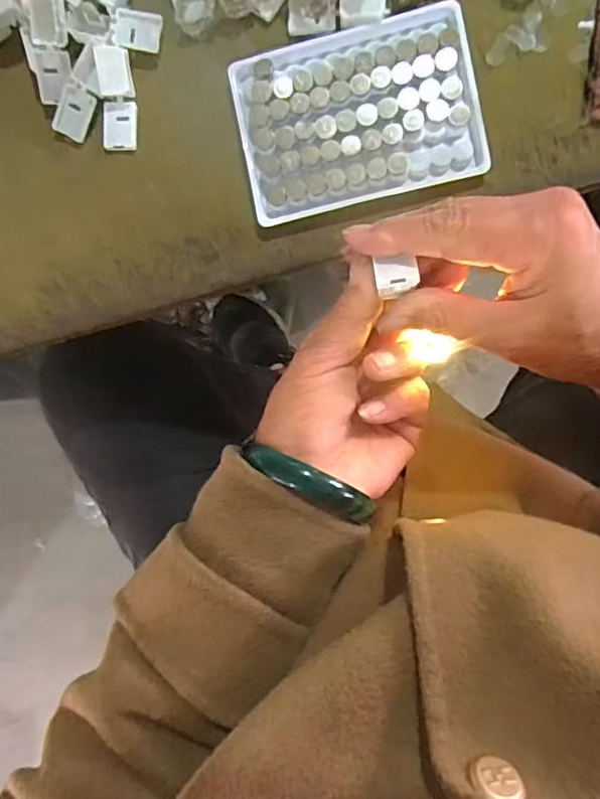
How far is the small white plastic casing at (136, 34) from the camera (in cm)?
32.4
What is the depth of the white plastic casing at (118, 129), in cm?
33.2
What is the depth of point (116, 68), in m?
0.317
